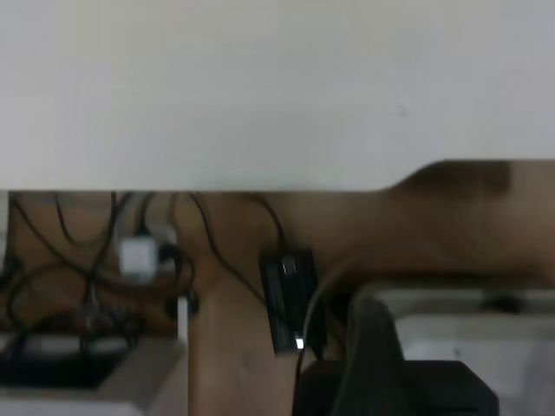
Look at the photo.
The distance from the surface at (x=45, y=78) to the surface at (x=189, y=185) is 5.6 inches.
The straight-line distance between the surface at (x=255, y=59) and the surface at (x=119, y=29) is 4.3 inches.
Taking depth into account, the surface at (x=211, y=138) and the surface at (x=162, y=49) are 3.1 inches apart.
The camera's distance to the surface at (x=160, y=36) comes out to 16.8 inches.
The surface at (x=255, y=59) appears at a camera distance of 16.9 inches.
